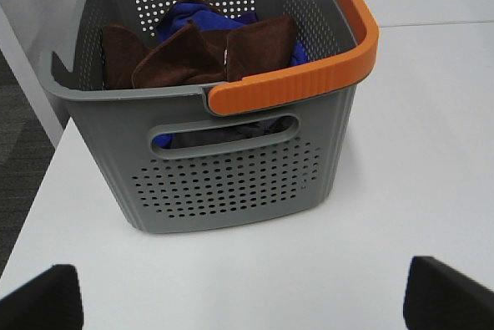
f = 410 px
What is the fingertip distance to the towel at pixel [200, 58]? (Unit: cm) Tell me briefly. 40.8 cm away.
